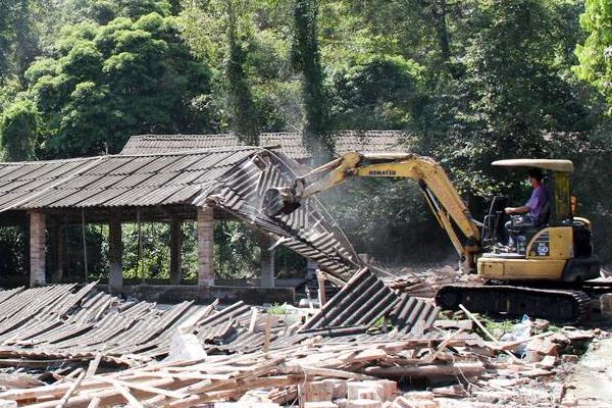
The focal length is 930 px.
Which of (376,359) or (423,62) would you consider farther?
(423,62)

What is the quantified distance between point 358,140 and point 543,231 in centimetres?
1641

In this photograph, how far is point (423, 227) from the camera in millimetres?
30625

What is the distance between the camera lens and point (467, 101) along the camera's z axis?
2945 cm

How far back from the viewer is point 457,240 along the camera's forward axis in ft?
60.1

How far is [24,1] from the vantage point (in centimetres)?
5469

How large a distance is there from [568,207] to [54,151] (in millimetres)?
27894

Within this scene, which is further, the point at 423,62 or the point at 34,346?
the point at 423,62

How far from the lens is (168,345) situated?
14.6 meters

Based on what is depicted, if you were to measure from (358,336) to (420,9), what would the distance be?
66.1 ft

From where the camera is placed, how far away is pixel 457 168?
28812 mm

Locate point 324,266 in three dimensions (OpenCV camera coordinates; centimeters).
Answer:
(42, 138, 2053)

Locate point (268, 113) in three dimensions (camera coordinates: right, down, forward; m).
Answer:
(-1.47, -3.56, 36.66)

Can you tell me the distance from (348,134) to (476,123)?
5289 millimetres

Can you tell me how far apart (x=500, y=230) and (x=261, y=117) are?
19.6 metres

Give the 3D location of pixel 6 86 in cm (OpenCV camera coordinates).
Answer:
(-1613, -635, 5016)

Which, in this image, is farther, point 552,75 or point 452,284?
point 552,75

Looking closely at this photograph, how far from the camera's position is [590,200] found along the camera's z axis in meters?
27.8

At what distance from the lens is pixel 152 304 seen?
17.4m

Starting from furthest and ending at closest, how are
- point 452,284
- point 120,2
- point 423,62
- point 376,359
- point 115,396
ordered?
1. point 120,2
2. point 423,62
3. point 452,284
4. point 376,359
5. point 115,396

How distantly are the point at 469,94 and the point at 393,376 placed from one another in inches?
732

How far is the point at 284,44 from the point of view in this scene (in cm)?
3366

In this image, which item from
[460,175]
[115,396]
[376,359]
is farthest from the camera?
[460,175]
